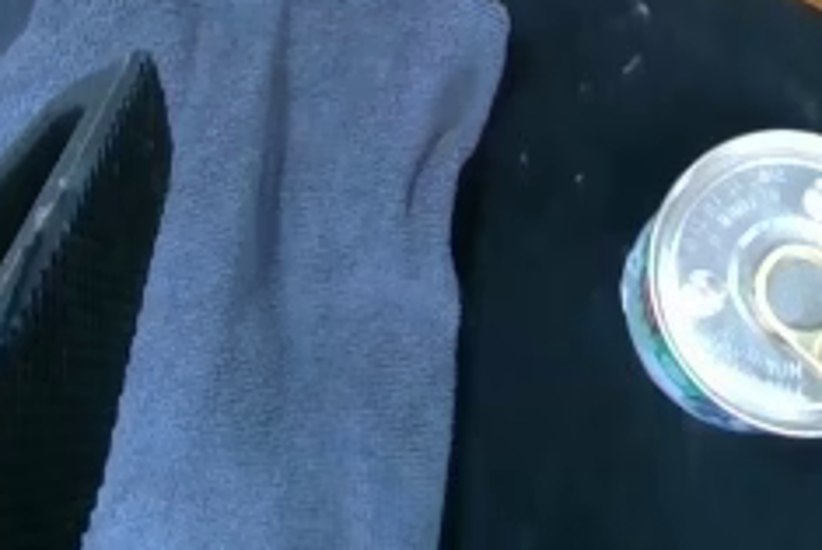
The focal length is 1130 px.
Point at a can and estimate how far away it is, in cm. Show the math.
Location: (781, 271)
Edges: (783, 131), (783, 432)
Span in pixels = 432 - 131 = 301 px
True span: about 6.5 cm
Depth = focal length * true span / span in pixels = 1130 * 6.5 / 301 = 24.4 cm
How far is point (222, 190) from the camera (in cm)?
24.8
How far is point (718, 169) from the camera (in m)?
0.252
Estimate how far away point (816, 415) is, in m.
0.236
